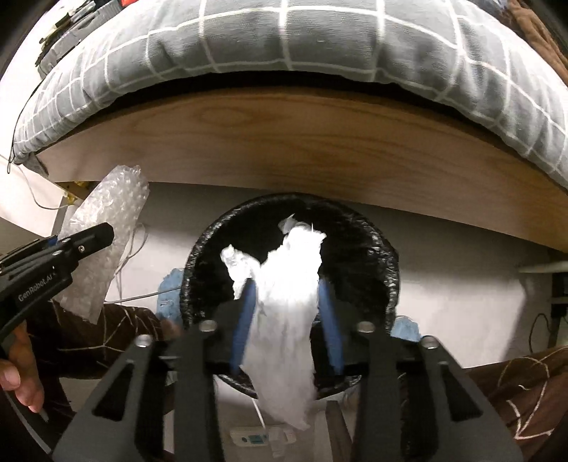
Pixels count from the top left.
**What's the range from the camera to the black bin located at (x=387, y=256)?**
9.9 inches

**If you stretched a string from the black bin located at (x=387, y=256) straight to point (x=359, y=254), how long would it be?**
1.8 inches

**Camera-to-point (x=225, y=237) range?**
12.0 inches

